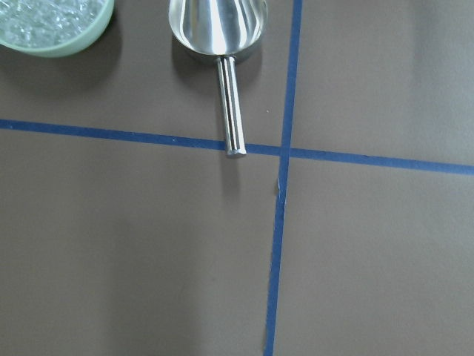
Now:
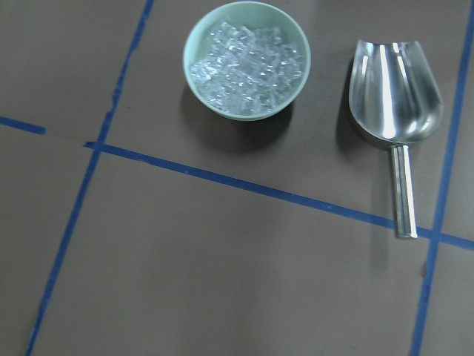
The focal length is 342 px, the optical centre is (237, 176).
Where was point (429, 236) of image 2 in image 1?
[279, 153]
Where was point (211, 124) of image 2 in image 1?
[30, 68]
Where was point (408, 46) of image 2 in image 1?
out of view
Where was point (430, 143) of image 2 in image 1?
[272, 55]
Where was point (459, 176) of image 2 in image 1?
[304, 86]
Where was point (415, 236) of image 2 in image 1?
[244, 151]
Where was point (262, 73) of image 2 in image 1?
out of view
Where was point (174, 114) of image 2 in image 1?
out of view
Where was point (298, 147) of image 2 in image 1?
[131, 79]
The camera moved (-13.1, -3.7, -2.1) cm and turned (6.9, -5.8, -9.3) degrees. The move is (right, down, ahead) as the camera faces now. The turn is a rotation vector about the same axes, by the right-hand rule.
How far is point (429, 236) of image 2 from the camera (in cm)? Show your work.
Same point in image 1: (279, 153)
Lens distortion: small
Without the rotation = (279, 153) rotated by (-6.9, 5.8, 9.3) degrees = (314, 204)
Disparity in x = 314 - 429 = -115 px
Pixels from centre = 314 - 237 = 77 px
Depth = (focal length · move right - pixels from centre · move ahead) / disparity = (342 · (-13.1) - 77 · (-2.1)) / (-115) = (-4480.2 - (-161.7)) / (-115) = -4318.5 / (-115) = 37.6 cm
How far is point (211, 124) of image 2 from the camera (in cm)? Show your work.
Same point in image 1: (30, 68)
Lens distortion: small
Without the rotation = (30, 68) rotated by (-6.9, 5.8, 9.3) degrees = (95, 90)
Disparity in x = 95 - 211 = -116 px
Pixels from centre = 95 - 237 = -142 px
Depth = (focal length · move right - pixels from centre · move ahead) / disparity = (342 · (-13.1) - (-142) · (-2.1)) / (-116) = (-4480.2 - 298.2) / (-116) = -4778.4 / (-116) = 41.2 cm
